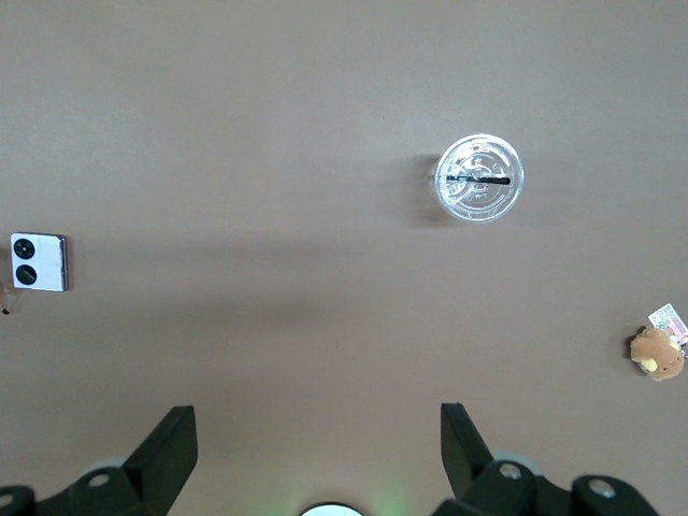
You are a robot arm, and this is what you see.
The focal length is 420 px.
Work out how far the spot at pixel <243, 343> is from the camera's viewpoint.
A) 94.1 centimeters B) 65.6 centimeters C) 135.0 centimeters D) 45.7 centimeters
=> B
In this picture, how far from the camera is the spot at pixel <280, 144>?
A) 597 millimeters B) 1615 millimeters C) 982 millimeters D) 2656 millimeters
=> A
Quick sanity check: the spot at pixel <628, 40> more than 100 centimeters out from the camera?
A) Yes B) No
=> B
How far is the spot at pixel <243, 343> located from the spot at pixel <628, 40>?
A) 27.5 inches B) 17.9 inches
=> A
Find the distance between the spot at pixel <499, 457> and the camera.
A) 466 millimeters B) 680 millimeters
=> B
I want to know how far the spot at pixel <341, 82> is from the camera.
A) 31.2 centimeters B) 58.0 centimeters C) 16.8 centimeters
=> B
